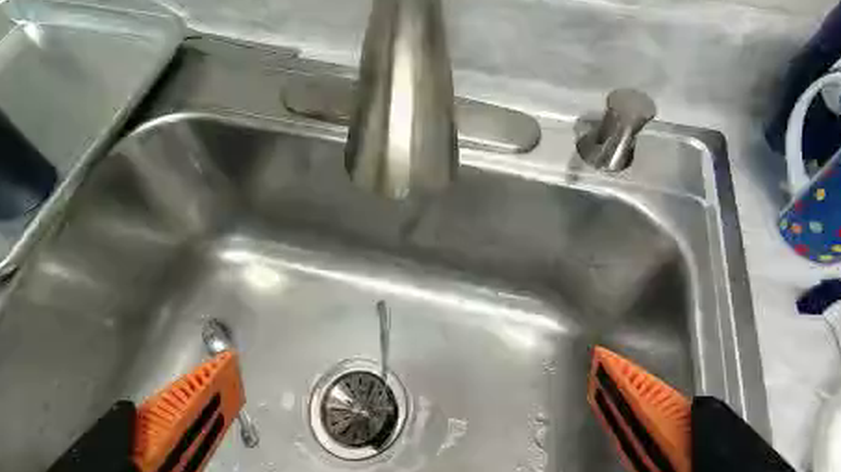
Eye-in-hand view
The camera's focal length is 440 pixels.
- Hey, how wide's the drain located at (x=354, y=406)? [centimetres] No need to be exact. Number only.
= 11
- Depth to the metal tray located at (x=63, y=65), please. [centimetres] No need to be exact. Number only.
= 47
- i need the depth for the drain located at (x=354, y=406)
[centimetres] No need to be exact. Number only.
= 52
